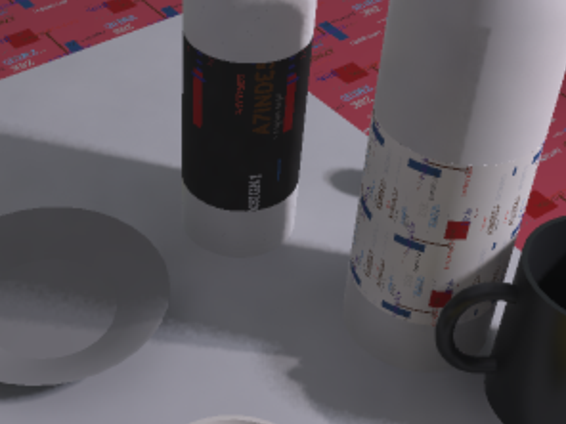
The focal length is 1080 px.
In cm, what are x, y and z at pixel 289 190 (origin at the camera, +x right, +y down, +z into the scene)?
(0.4, -1.4, 68.3)

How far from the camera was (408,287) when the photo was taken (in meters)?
0.60

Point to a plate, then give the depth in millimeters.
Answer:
[44, 296], 655 millimeters

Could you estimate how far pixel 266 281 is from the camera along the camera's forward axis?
0.69 meters

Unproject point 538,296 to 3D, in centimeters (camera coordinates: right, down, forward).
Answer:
(12.6, 4.2, 55.3)

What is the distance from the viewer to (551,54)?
50.4 cm

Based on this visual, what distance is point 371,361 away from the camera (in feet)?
2.10

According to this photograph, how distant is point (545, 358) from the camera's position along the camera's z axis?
56.5 cm

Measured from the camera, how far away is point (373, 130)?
56.7 cm

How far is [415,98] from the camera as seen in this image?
523 mm

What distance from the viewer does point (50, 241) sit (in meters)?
0.68

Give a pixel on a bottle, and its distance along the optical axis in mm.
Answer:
(247, 35), 588 mm
